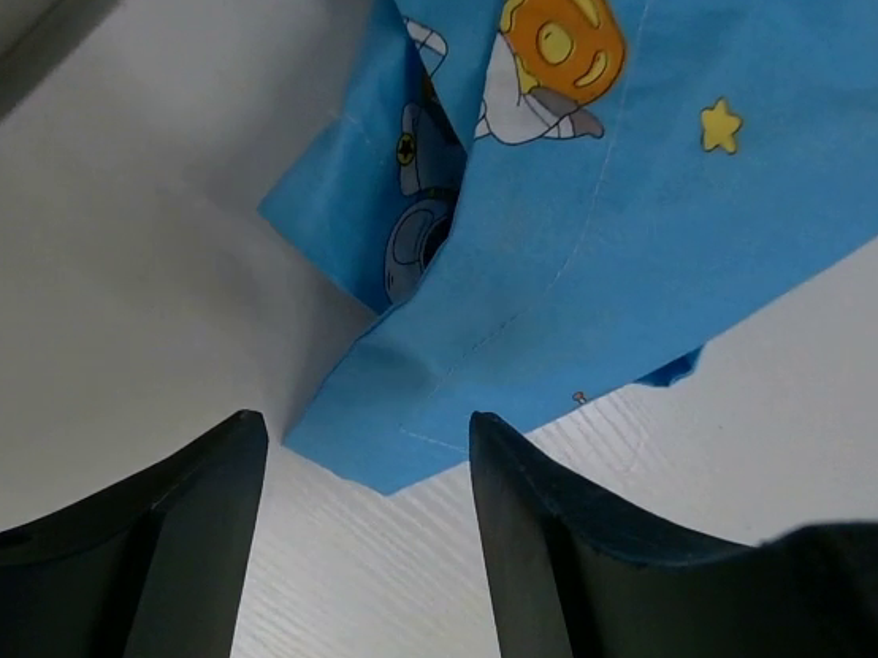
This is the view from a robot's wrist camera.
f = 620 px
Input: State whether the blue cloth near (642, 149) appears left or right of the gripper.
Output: right
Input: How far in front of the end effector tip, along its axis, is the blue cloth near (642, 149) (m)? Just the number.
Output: 0.036
